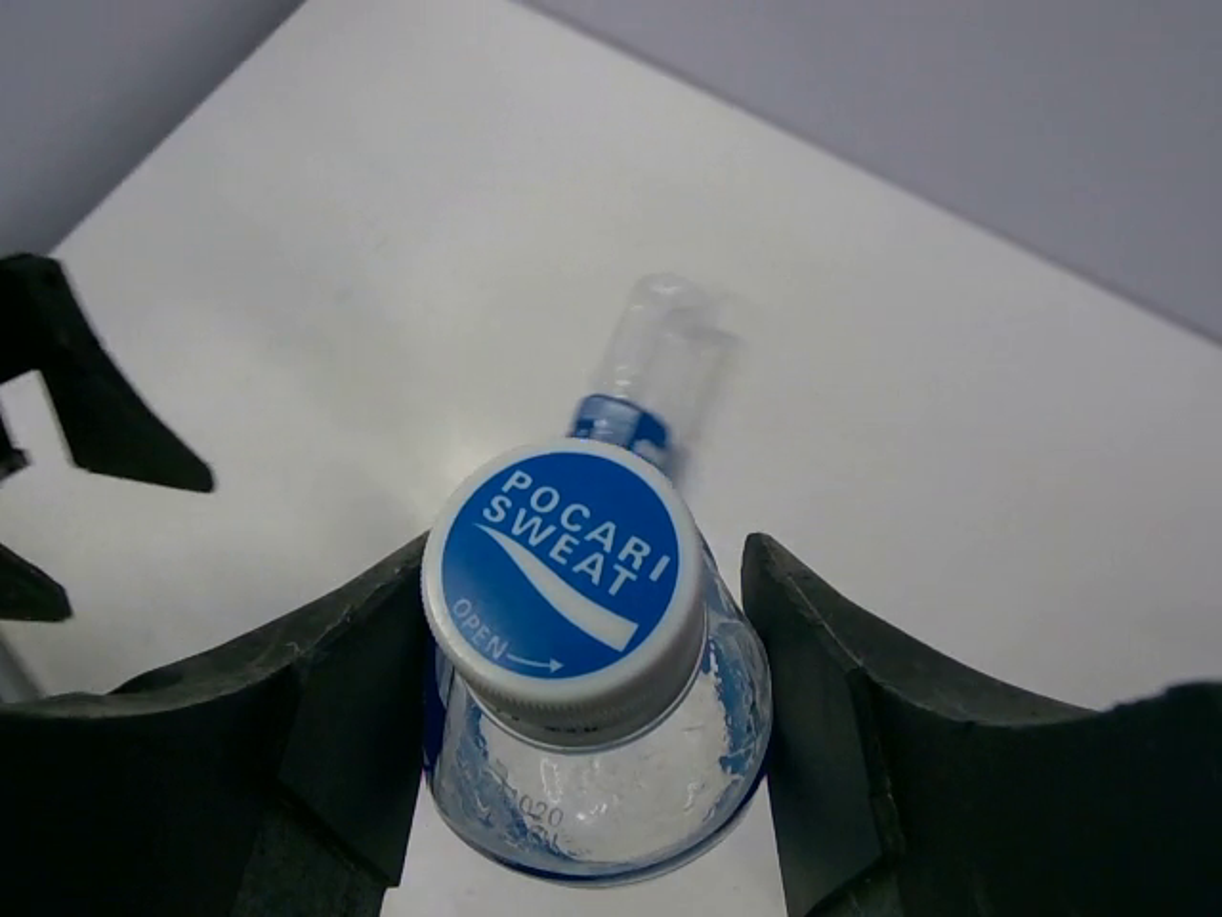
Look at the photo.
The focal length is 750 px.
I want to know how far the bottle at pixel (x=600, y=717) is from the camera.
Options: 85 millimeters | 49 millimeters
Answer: 85 millimeters
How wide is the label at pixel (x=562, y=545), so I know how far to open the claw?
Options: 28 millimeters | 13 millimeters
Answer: 28 millimeters
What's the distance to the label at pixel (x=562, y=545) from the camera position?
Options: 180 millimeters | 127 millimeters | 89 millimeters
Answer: 89 millimeters
